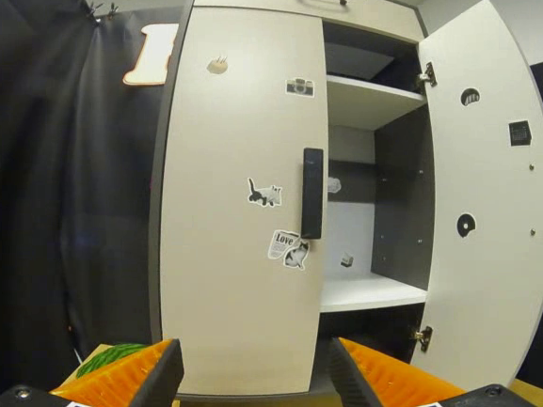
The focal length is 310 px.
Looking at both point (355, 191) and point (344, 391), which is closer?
point (344, 391)

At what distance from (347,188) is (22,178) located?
33.97 inches

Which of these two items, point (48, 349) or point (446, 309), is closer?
point (446, 309)

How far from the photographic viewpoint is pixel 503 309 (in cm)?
35.2

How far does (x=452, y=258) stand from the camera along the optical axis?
0.476 meters

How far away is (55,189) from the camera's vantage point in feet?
2.370

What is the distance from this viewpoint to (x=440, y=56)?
0.493 m

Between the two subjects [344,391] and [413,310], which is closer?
[344,391]

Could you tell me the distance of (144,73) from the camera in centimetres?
80.1

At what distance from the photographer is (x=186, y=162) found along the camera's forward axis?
0.435 m

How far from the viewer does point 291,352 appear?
0.470m

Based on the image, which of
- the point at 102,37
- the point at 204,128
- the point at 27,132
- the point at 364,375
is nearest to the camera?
the point at 364,375

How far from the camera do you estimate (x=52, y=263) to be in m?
0.696

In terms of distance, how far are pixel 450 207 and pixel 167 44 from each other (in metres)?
0.950

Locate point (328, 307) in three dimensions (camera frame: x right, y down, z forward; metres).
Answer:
(0.096, 0.195, 0.463)

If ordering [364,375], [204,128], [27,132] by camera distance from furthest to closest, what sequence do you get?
[27,132]
[204,128]
[364,375]

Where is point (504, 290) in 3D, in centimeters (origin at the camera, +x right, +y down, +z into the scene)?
(37.9, 15.5, 35.7)

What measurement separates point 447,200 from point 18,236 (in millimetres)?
988

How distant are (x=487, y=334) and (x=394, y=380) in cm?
45.5

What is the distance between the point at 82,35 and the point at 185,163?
80.0 cm

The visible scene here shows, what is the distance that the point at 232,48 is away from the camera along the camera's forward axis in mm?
450

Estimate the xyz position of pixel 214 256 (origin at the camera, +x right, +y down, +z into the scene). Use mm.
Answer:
(-87, 91, 444)

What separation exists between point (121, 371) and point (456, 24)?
0.782 metres
